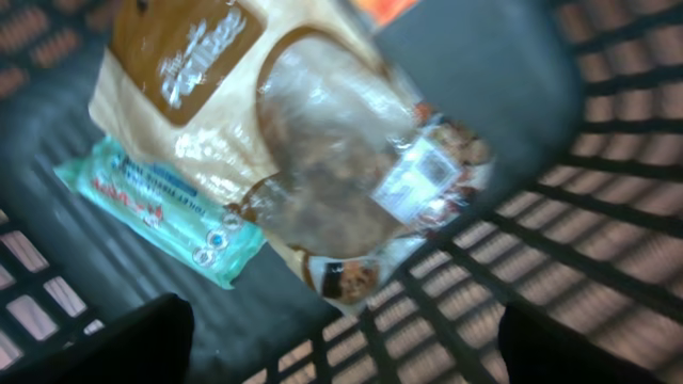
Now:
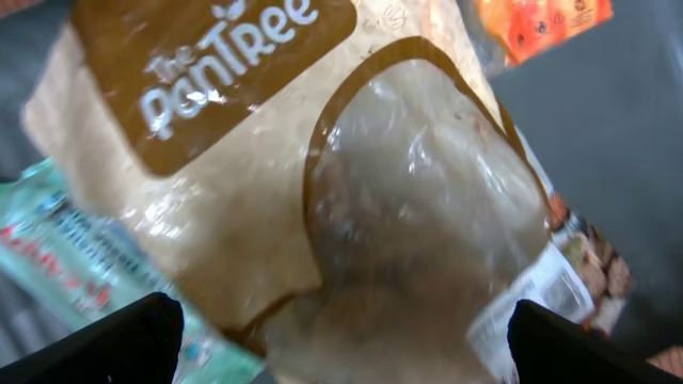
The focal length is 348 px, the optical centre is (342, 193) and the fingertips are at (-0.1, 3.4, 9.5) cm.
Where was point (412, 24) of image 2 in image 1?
[300, 18]
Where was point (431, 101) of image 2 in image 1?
[324, 60]
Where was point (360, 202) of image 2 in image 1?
[293, 125]
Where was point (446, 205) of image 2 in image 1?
[344, 119]
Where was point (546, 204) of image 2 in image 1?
[412, 110]
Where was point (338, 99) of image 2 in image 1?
[265, 69]
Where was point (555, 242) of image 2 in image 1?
[421, 133]
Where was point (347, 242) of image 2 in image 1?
[290, 150]
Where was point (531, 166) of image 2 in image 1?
[399, 89]
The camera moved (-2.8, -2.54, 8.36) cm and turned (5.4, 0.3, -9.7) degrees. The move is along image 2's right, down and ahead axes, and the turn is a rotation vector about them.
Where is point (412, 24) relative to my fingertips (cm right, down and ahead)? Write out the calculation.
Match in image 1: (300, 18)
Lens distortion: small
With the camera's turn undone = (300, 18) rotated by (-5.4, -0.3, 9.7) degrees = (326, 53)
Disparity in x = 326 - 412 = -86 px
Pixels from centre = 326 - 342 = -16 px
Depth = (focal length × move right - pixels from centre × move ahead) / disparity = (348 × (-2.8) - (-16) × 8.36) / (-86) = (-974.4 - (-133.76)) / (-86) = -840.64 / (-86) = 9.8 cm
Right of the camera = (x - centre x) × depth / focal length = (412 - 342) × 9.8 / 348 = 2.0 cm
Down from the camera = (y - centre y) × depth / focal length = (24 - 193) × 9.8 / 348 = -4.8 cm
From the fingertips = (right, down, depth) - fingertips = (2.0, -4.8, 9.8) - (-0.1, 3.4, 9.5) = (2.1, -8.2, 0.3) cm
Would closing now pinch that exact spot? no
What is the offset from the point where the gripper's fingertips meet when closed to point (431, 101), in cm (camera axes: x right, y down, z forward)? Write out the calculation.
Match in image 1: (324, 60)
Lens distortion: small
With the camera's turn undone = (324, 60) rotated by (-5.4, -0.3, 9.7) degrees = (342, 95)
Disparity in x = 342 - 431 = -89 px
Pixels from centre = 342 - 342 = 0 px
Depth = (focal length × move right - pixels from centre × move ahead) / disparity = (348 × (-2.8) - 0 × 8.36) / (-89) = (-974.4 - 0) / (-89) = -974.4 / (-89) = 10.9 cm
Right of the camera = (x - centre x) × depth / focal length = (431 - 342) × 10.9 / 348 = 2.8 cm
Down from the camera = (y - centre y) × depth / focal length = (101 - 193) × 10.9 / 348 = -2.9 cm
From the fingertips = (right, down, depth) - fingertips = (2.8, -2.9, 10.9) - (-0.1, 3.4, 9.5) = (2.9, -6.3, 1.4) cm
Would closing now pinch that exact spot? no
